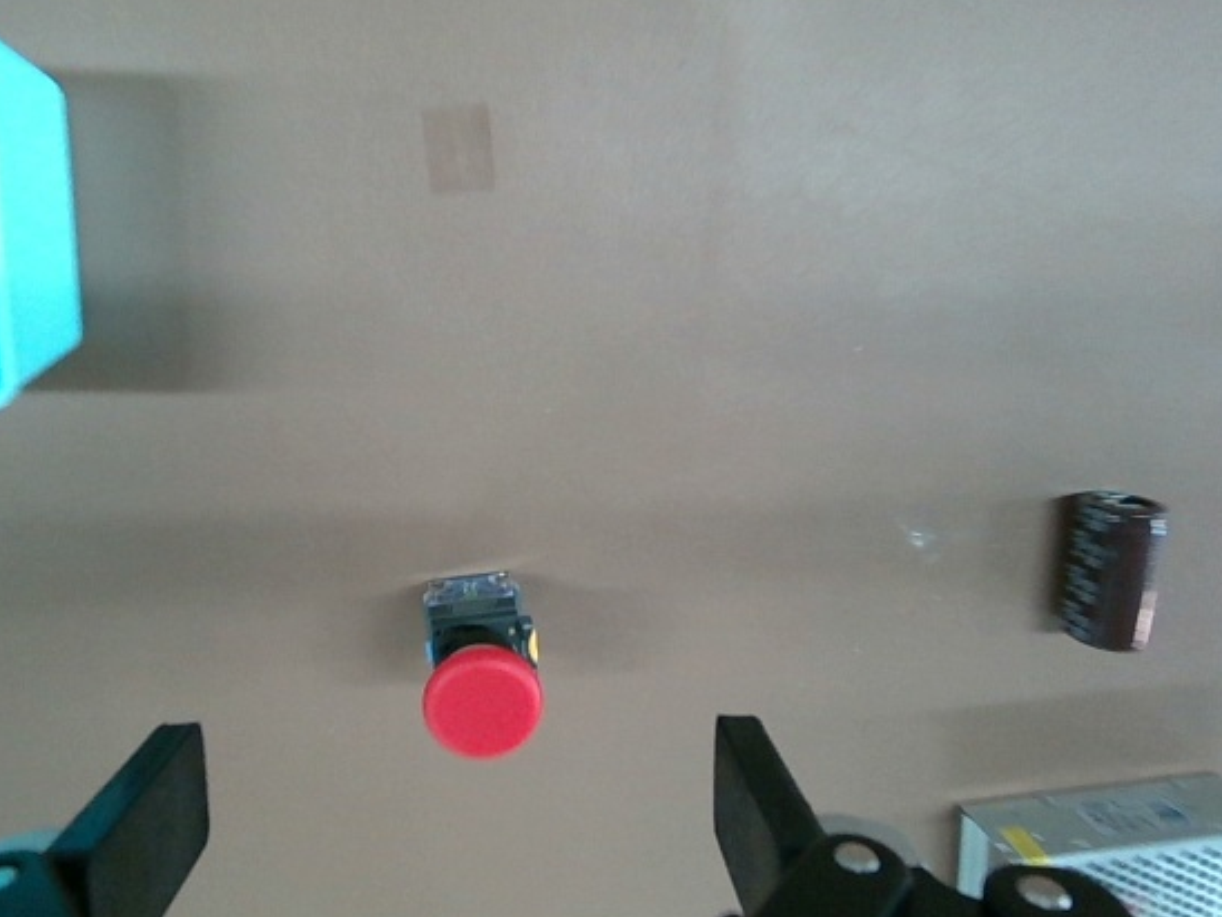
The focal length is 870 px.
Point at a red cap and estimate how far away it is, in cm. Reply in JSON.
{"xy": [485, 692], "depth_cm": 27.6}
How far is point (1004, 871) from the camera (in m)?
0.102
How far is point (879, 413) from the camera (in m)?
0.348
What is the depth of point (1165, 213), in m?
0.341
